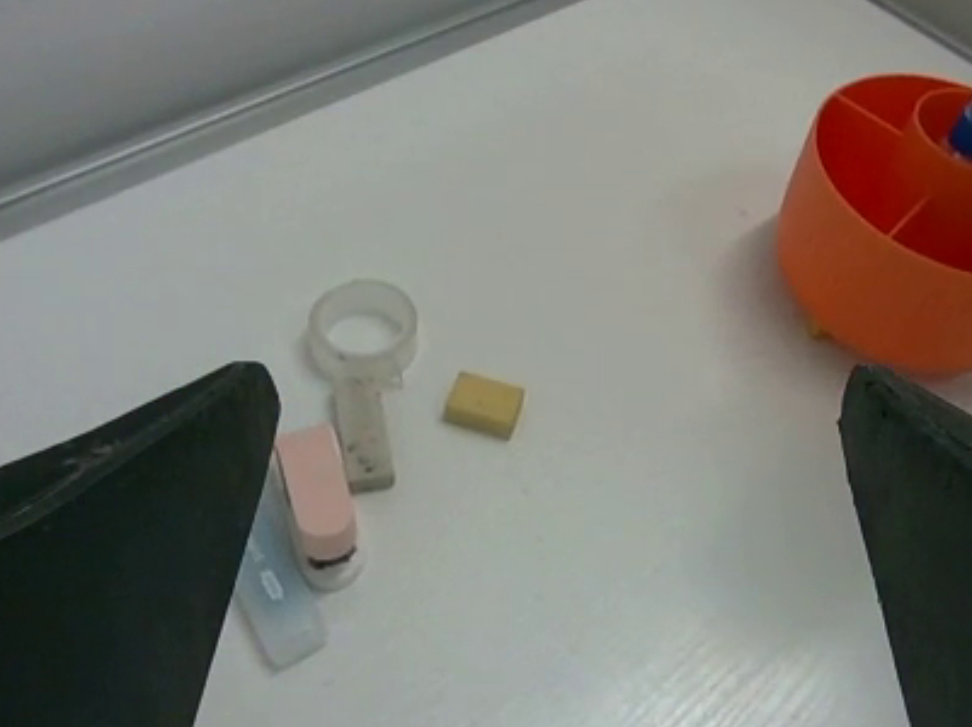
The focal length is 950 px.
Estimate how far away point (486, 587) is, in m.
0.385
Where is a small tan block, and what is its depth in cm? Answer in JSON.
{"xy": [483, 405], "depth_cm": 43.0}
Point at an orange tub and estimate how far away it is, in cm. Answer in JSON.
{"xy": [958, 296], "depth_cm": 42.1}
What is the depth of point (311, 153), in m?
0.536
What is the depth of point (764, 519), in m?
0.424
